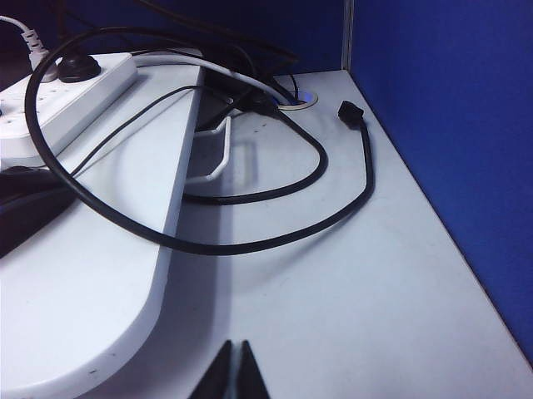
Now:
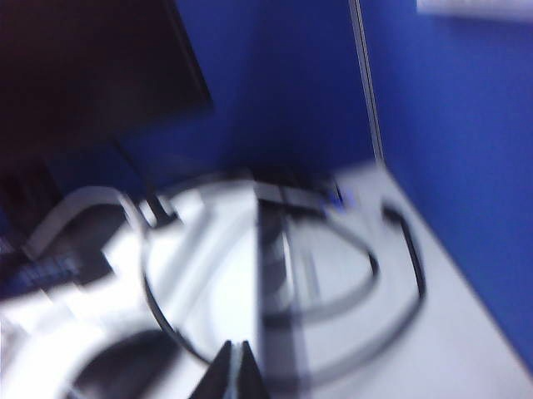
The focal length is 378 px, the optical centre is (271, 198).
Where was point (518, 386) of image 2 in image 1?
[459, 282]
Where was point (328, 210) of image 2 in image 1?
[282, 106]
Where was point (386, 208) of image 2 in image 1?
[345, 107]
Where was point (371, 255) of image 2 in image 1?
[321, 150]
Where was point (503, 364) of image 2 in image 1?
[445, 260]
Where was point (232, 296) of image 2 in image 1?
[152, 155]
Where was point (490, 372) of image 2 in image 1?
[431, 267]
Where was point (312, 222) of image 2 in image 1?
[262, 117]
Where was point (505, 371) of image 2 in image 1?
[446, 267]
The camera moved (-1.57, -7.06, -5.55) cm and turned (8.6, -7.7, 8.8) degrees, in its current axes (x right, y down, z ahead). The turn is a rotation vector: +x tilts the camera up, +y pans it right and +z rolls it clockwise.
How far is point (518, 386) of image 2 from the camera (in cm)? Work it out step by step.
Match in image 1: (459, 282)
Lens distortion: small
Without the rotation = (459, 282) rotated by (-8.6, 7.7, -8.8) degrees = (554, 315)
Shift in y = 315 − 386 = -71 px
Pixels from centre = 315 − 198 = 117 px
Depth = (focal length × move down − pixels from centre × move ahead) / shift = (378 × (-7.06) − 117 × (-5.55)) / (-71) = (-2668.68 − (-649.35)) / (-71) = -2019.33 / (-71) = 28.4 cm
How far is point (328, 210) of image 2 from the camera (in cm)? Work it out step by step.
Match in image 1: (282, 106)
Lens distortion: small
Without the rotation = (282, 106) rotated by (-8.6, 7.7, -8.8) degrees = (323, 159)
Shift in y = 159 − 210 = -51 px
Pixels from centre = 159 − 198 = -39 px
Depth = (focal length × move down − pixels from centre × move ahead) / shift = (378 × (-7.06) − (-39) × (-5.55)) / (-51) = (-2668.68 − 216.45) / (-51) = -2885.13 / (-51) = 56.6 cm
